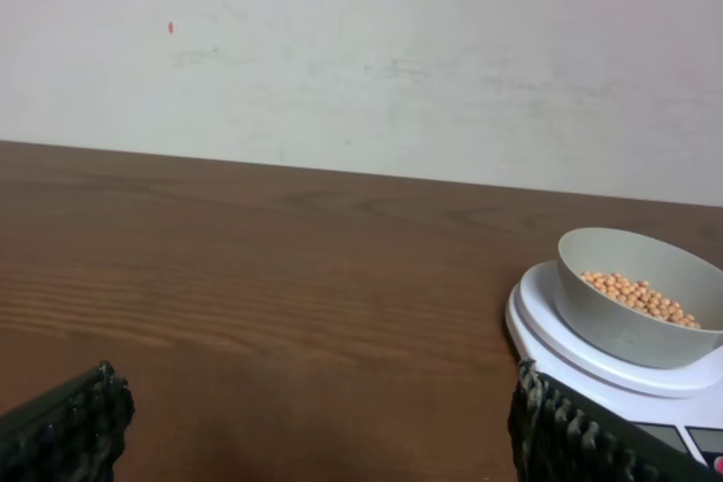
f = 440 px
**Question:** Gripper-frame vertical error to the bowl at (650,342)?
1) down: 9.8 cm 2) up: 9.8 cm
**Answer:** 1

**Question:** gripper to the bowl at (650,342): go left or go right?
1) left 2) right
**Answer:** 2

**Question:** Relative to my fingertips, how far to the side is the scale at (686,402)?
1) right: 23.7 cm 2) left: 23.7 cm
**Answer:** 1

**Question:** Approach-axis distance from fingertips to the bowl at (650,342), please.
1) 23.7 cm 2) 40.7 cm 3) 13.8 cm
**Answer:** 3

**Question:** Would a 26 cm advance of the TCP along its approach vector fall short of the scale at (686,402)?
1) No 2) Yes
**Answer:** 1

